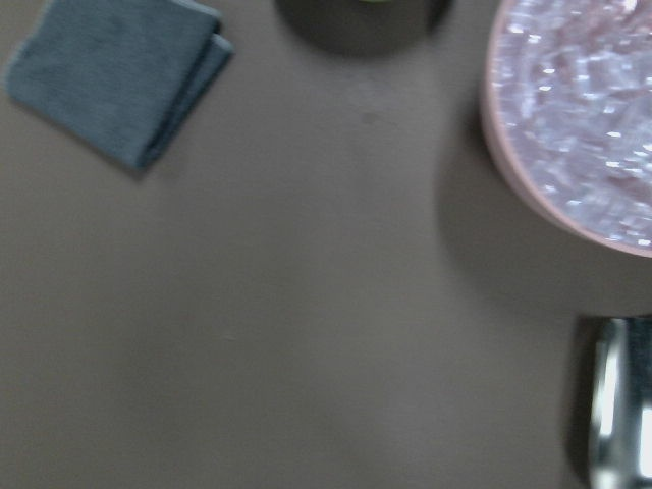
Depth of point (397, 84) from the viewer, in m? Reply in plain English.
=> About 0.343 m from the camera.
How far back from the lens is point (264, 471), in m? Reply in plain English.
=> About 0.335 m.
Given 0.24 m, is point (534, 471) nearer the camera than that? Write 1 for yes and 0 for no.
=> 0
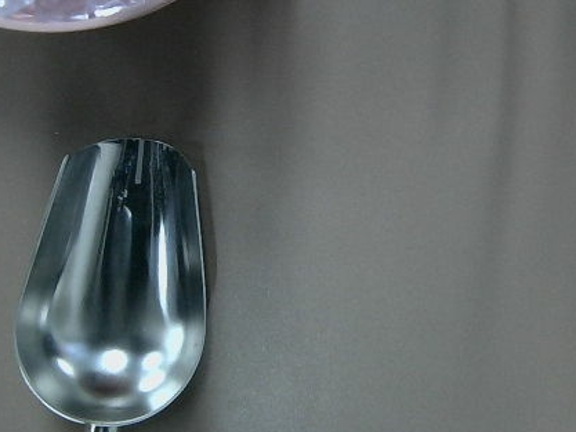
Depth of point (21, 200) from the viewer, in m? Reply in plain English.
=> About 0.359 m from the camera.
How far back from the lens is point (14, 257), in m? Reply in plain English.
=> About 0.363 m.
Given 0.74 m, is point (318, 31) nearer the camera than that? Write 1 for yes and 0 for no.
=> 1
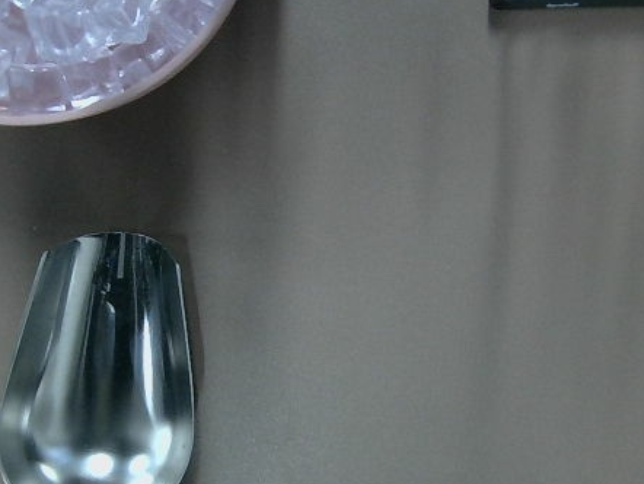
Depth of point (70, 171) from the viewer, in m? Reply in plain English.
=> About 0.350 m from the camera.
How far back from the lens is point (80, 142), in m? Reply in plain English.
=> About 0.350 m.
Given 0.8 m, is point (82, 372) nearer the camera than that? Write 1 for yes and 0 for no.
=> 1
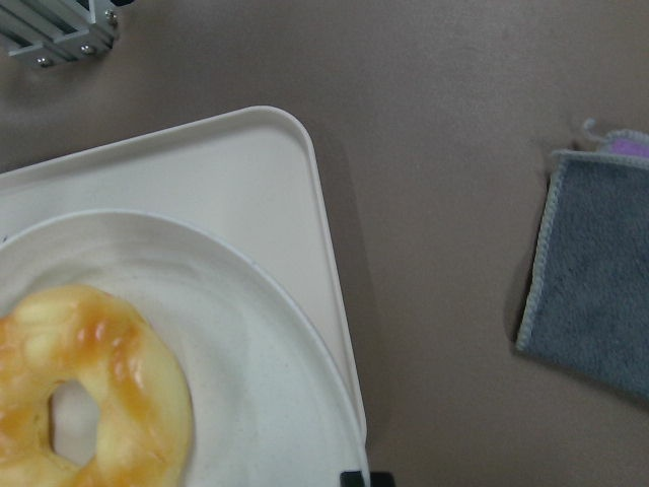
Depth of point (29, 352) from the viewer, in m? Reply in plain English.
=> About 0.212 m from the camera.
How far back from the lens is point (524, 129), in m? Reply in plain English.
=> About 0.272 m.
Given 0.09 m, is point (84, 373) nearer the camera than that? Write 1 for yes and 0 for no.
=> 0
